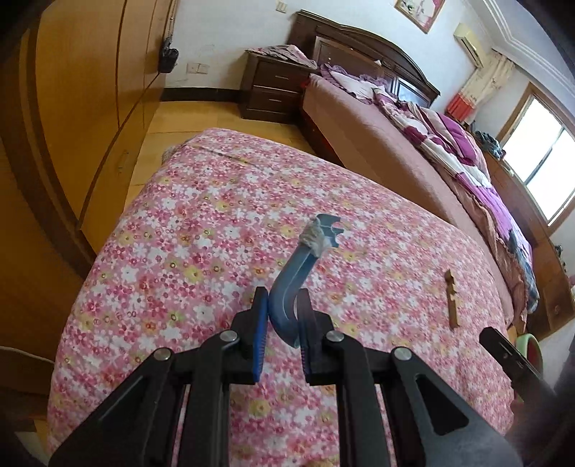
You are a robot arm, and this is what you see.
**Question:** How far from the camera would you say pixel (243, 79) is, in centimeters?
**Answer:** 141.3

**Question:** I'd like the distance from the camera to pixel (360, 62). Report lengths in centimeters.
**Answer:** 143.9

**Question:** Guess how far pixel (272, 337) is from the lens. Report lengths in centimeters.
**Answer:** 13.2

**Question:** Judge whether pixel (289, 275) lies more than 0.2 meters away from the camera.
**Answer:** no

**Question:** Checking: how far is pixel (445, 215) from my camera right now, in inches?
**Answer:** 26.0

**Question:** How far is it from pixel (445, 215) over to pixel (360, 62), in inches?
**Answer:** 66.3

